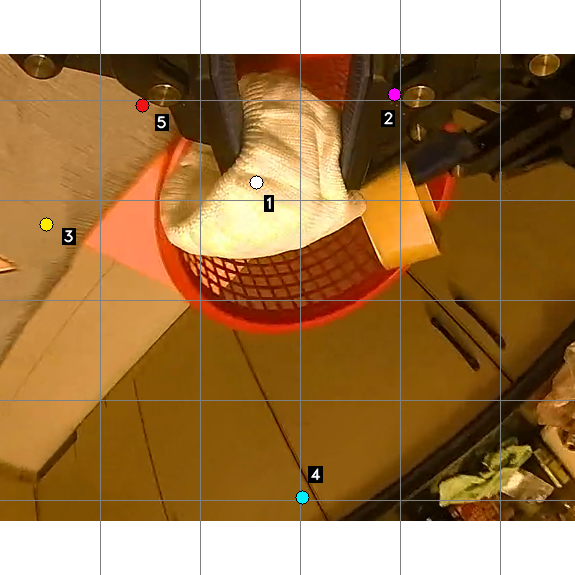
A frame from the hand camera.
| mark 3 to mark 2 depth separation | 0.113 metres |
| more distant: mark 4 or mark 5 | Mark 4 |
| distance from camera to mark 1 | 0.104 metres |
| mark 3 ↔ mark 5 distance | 0.079 metres |
